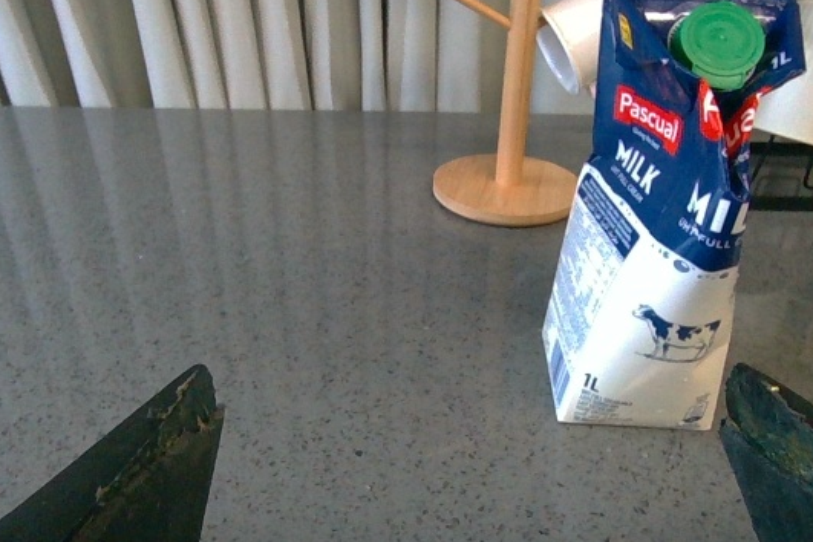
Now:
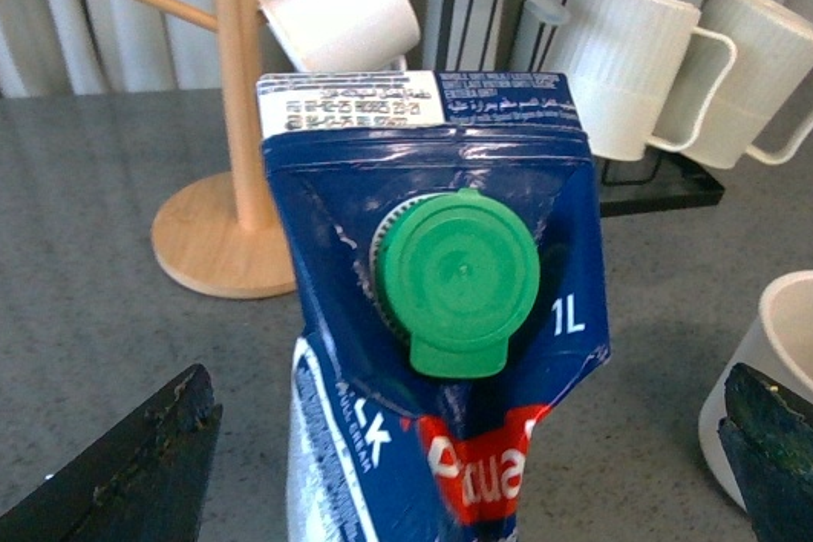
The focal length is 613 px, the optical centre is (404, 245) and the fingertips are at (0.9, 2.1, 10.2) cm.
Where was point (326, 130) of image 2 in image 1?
out of view
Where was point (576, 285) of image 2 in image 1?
[786, 47]
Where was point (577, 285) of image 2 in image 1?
[787, 46]
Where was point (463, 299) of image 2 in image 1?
[721, 50]
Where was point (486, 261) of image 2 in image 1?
[734, 34]
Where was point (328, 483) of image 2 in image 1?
[607, 227]
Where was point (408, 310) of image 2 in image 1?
[691, 51]
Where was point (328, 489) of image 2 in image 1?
[607, 231]
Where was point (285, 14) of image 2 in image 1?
[561, 19]
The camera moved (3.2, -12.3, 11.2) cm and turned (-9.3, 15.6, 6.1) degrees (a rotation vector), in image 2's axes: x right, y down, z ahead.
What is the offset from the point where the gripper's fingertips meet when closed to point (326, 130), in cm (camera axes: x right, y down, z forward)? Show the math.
Same point in image 1: out of view, so can't triangulate
Depth ~ 11.6 cm
Right of the camera = (x - centre x) * depth / focal length = (326 - 404) * 11.6 / 613 = -1.5 cm
Down from the camera = (y - centre y) * depth / focal length = (130 - 245) * 11.6 / 613 = -2.2 cm
From the fingertips = (right, down, depth) - fingertips = (-1.5, -2.2, 11.6) - (0.9, 2.1, 10.2) = (-2.4, -4.3, 1.4) cm
Would closing now pinch that exact spot? no
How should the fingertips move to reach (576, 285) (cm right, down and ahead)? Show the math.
Same point in image 1: (786, 47)
Lens distortion: small
Corrected for the turn = (786, 47) rotated by (9.3, -15.6, -6.1) degrees = (575, -69)
Disparity in y = -69 - 285 = -354 px
Pixels from centre = -69 - 245 = -314 px
Depth = (focal length * move down - pixels from centre * move ahead) / disparity = (613 * (-12.3) - (-314) * 11.2) / (-354) = (-7539.9 - (-3516.8)) / (-354) = -4023.1 / (-354) = 11.4 cm
Right of the camera = (x - centre x) * depth / focal length = (576 - 404) * 11.4 / 613 = 3.2 cm
Down from the camera = (y - centre y) * depth / focal length = (285 - 245) * 11.4 / 613 = 0.7 cm
From the fingertips = (right, down, depth) - fingertips = (3.2, 0.7, 11.4) - (0.9, 2.1, 10.2) = (2.3, -1.4, 1.2) cm
Would closing now pinch that exact spot? no
